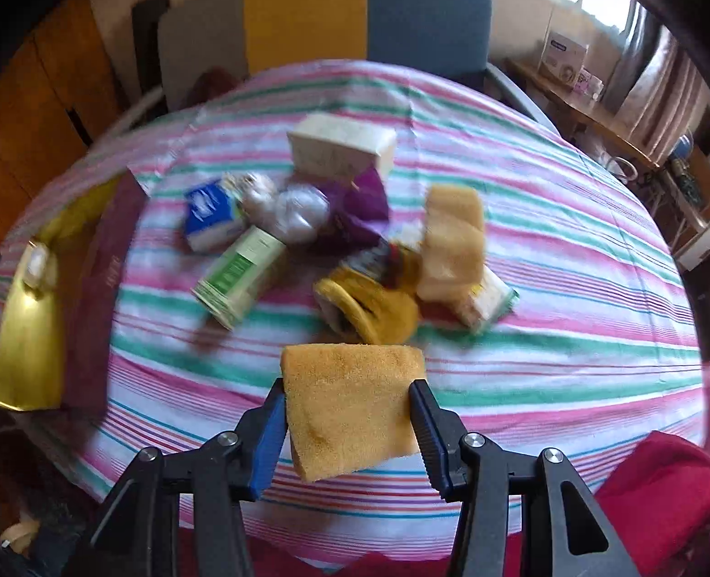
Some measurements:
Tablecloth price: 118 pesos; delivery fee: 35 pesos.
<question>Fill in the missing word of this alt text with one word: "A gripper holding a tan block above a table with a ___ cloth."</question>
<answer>Striped</answer>
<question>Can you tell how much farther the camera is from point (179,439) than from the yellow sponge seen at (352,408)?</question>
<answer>~4.9 cm</answer>
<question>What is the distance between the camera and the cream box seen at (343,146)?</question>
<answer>~23.5 cm</answer>
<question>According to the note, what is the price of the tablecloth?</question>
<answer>The tablecloth costs 118 pesos.</answer>
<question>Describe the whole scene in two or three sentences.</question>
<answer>A black two-fingered gripper holds a tan, spongy-looking block over a table covered with a striped cloth. A pile of small boxes, shiny wrapped items and cloth-like pieces sits in the middle, with an open box that is gold inside at the left. A chair stands behind the table, and a wooden surface with a few items is in the background at the upper right.</answer>
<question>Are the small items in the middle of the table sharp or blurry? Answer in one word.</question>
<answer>Blurry</answer>
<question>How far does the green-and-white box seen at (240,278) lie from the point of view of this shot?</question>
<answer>~19.6 cm</answer>
